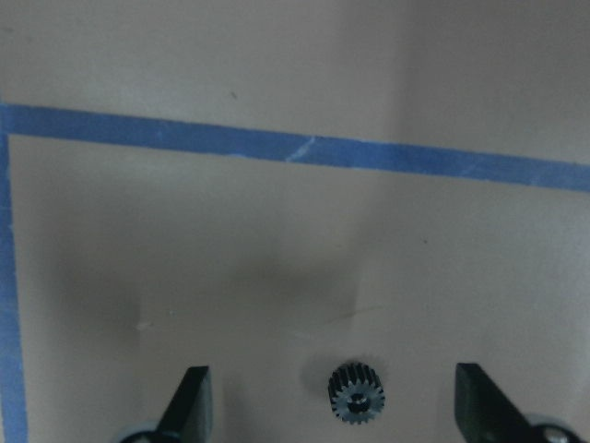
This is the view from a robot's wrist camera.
> What's the distance from my viewpoint to point (x=292, y=255)?
[a] 15.9 cm [b] 34.4 cm [c] 74.4 cm [d] 160.8 cm
[a] 15.9 cm
> Camera distance of point (x=292, y=425)?
[a] 18.1 cm [b] 39.4 cm
[a] 18.1 cm
> What depth does the camera see point (x=25, y=28) at?
[a] 4.1 cm [b] 13.3 cm [c] 24.0 cm [d] 7.4 cm
[b] 13.3 cm
> From the camera, how far is point (x=165, y=166)?
[a] 14.7 cm [b] 35.1 cm [c] 22.7 cm [d] 9.6 cm
[a] 14.7 cm
> what is distance of point (x=144, y=412) to the camera
[a] 4.9 cm [b] 2.6 cm [c] 9.3 cm [d] 17.5 cm
[d] 17.5 cm
> At what distance from the camera does point (x=312, y=225) appear?
[a] 15.6 cm [b] 6.6 cm [c] 10.2 cm [d] 4.3 cm
[a] 15.6 cm
> how far is it point (x=165, y=166) to point (x=292, y=425)
[a] 4.2 cm [b] 2.5 cm [c] 7.1 cm [d] 11.9 cm
[d] 11.9 cm
> What is the distance between the camera and point (x=356, y=62)?
[a] 29.0 cm [b] 14.1 cm
[b] 14.1 cm
